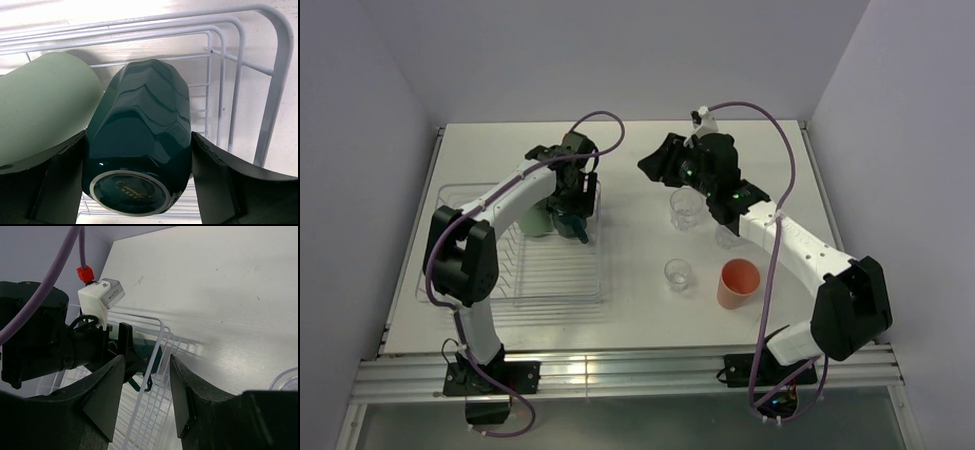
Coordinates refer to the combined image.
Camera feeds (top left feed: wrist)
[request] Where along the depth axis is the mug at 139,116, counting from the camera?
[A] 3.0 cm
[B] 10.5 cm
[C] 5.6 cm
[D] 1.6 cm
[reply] B
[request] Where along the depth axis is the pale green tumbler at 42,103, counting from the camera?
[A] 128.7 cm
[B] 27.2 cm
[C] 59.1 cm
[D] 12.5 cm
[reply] D
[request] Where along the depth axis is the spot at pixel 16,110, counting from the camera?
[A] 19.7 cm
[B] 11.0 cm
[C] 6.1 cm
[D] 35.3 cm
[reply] B
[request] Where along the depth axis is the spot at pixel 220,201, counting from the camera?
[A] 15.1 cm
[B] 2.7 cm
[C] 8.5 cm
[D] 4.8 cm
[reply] C
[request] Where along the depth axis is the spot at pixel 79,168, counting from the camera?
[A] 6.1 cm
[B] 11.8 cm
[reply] B
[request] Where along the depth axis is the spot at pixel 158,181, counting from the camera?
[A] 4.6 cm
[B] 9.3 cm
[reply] B
